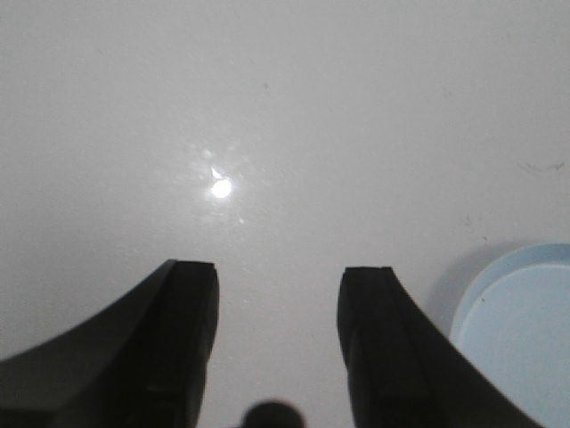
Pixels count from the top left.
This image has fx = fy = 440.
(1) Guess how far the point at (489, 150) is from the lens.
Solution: 14.5 inches
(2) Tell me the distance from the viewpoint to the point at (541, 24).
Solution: 16.2 inches
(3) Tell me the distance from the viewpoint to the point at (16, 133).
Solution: 16.1 inches
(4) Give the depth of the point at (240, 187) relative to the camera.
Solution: 14.7 inches
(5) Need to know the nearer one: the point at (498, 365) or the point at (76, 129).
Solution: the point at (498, 365)
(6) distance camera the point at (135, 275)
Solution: 13.8 inches
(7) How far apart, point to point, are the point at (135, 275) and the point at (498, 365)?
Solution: 10.9 inches
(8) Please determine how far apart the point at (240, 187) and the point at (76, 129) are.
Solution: 6.5 inches
